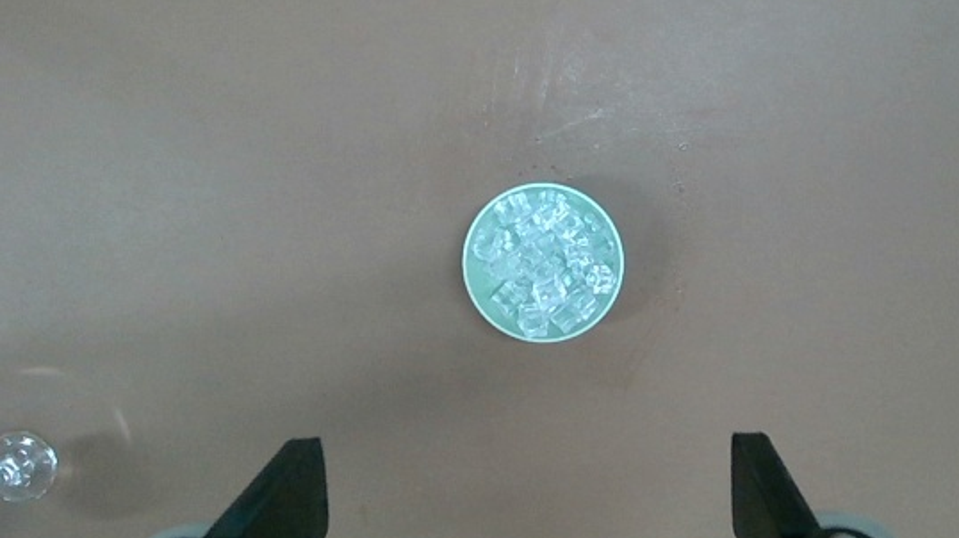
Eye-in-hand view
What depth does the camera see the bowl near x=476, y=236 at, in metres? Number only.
0.577
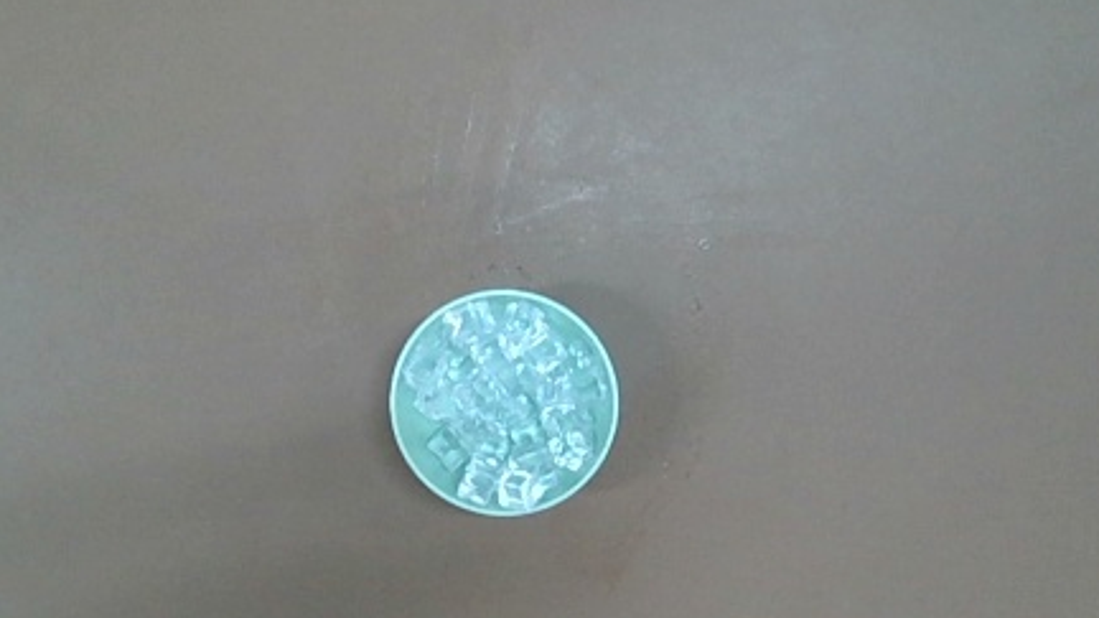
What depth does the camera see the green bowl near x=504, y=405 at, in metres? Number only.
0.594
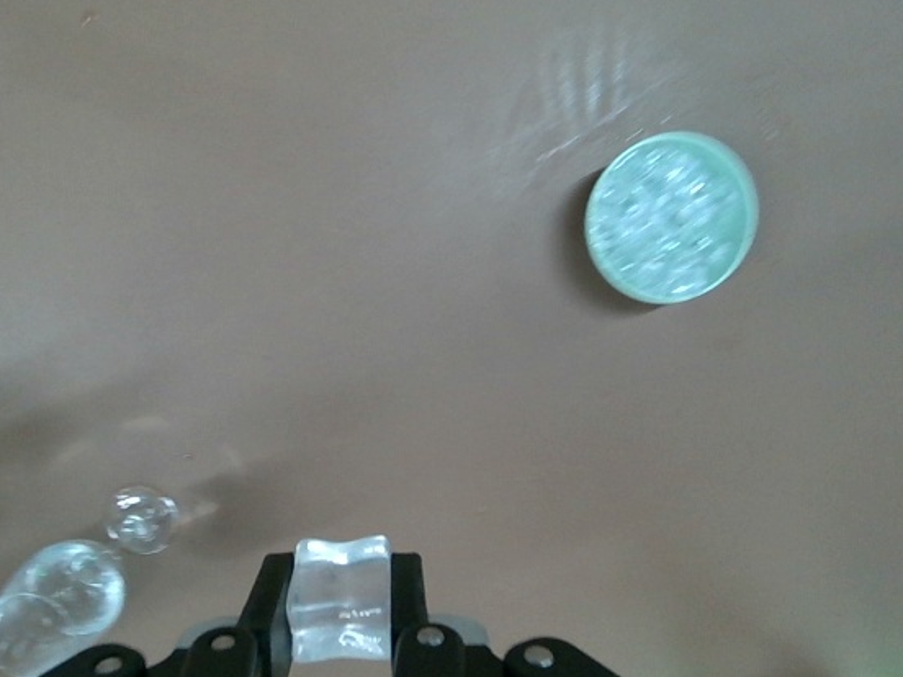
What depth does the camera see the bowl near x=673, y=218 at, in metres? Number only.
0.526
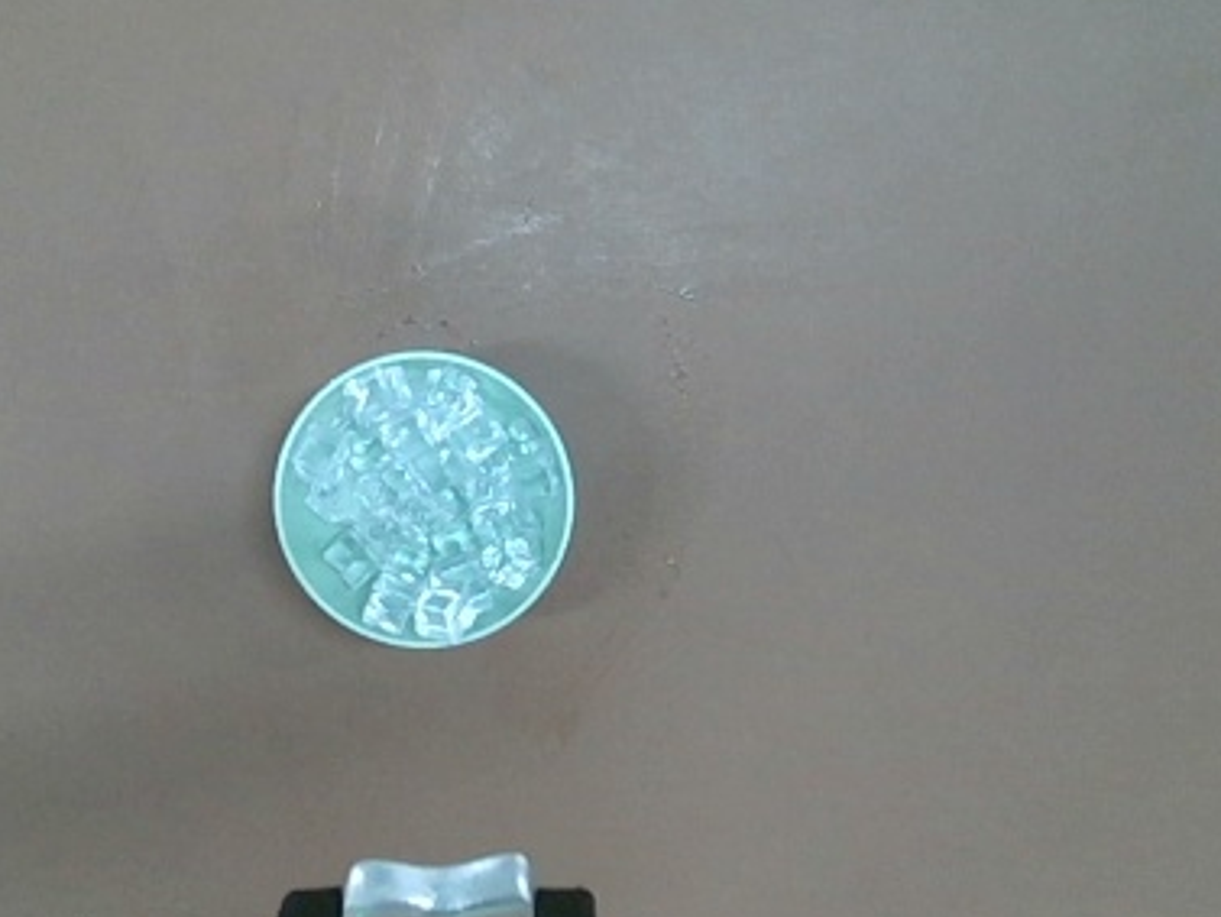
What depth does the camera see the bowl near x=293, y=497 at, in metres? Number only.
0.566
